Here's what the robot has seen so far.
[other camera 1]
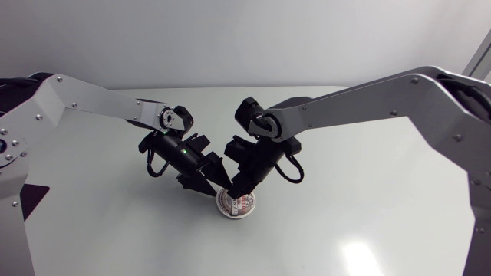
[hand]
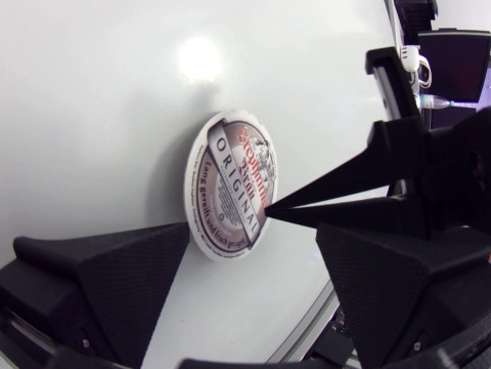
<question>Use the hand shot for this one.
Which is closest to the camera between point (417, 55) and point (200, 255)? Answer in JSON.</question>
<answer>{"answer": "point (200, 255)"}</answer>
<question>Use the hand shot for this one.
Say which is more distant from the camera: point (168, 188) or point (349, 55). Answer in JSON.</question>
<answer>{"answer": "point (349, 55)"}</answer>
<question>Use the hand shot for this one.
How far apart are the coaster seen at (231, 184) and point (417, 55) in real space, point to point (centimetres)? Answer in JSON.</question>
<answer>{"answer_cm": 121.3}</answer>
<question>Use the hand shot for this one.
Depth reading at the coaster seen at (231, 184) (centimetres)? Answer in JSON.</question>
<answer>{"answer_cm": 14.1}</answer>
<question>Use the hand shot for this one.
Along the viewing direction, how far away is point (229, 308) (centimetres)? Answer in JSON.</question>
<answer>{"answer_cm": 18.1}</answer>
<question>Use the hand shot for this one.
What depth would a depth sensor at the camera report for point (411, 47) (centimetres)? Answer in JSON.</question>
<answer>{"answer_cm": 78.2}</answer>
